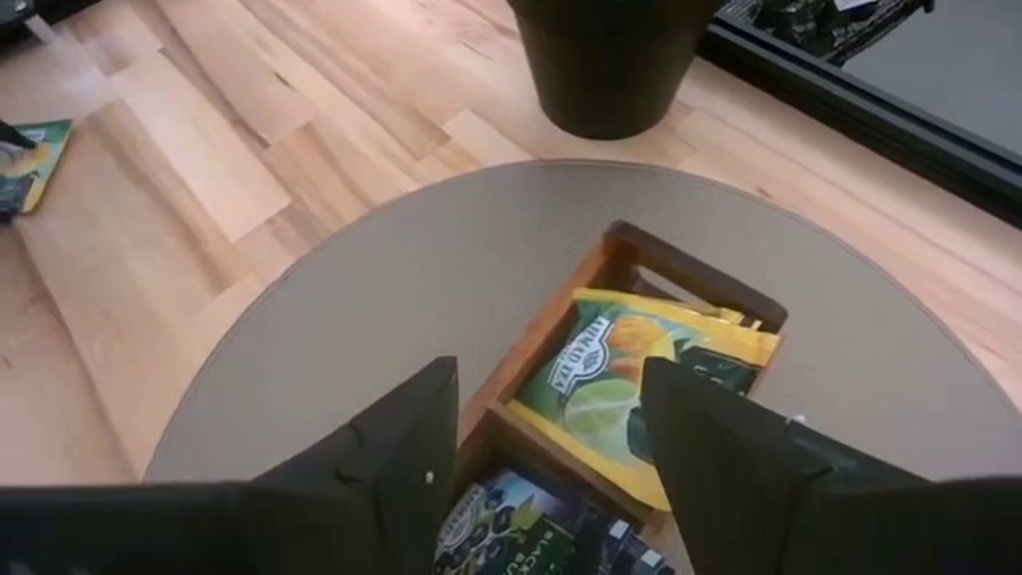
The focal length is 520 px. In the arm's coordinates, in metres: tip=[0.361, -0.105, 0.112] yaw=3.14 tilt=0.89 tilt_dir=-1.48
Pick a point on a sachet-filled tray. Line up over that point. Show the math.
Sachet-filled tray: at (527, 360)
Spot straight below the gripper: (563, 456)
Offset right in the picture ≈ -0.011 m
Offset up in the picture ≈ 0.036 m
Picture right, in the arm's axes = (cos(yaw), sin(yaw)) = (cos(3.14), sin(3.14)) = (-1.000, 0.002)
Picture up, in the arm's axes = (-sin(yaw), cos(yaw)) = (-0.002, -1.000)
Move = offset right × picture right + offset up × picture up = -0.011 × (-1.000, 0.002) + 0.036 × (-0.002, -1.000) = (0.011, -0.036) m
Target = tip + move = (0.361, -0.105) + (0.011, -0.036) = (0.372, -0.141) m
Length of the move = √(0.011² + (-0.036)²) = 0.038 m
Lined up already (within 0.02 m)? 0.038 ≥ 0.02, so no
